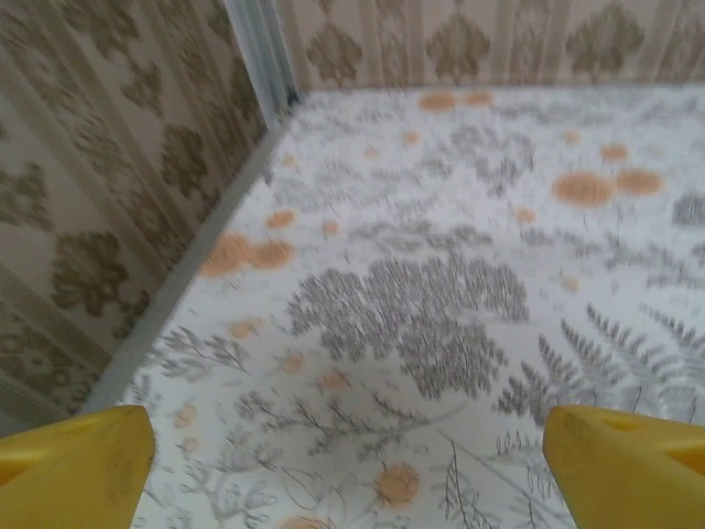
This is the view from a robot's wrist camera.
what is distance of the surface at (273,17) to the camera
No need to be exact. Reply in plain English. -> The z-distance from the camera to the surface at (273,17) is 47 cm.
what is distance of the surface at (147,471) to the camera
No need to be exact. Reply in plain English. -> The z-distance from the camera to the surface at (147,471) is 9 cm.
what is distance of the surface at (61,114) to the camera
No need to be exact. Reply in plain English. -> The z-distance from the camera to the surface at (61,114) is 29 cm.
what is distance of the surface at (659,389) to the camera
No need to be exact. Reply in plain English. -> The z-distance from the camera to the surface at (659,389) is 22 cm.
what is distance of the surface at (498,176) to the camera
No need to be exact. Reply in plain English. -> The z-distance from the camera to the surface at (498,176) is 35 cm.
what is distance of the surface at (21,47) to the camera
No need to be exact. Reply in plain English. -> The z-distance from the camera to the surface at (21,47) is 26 cm.
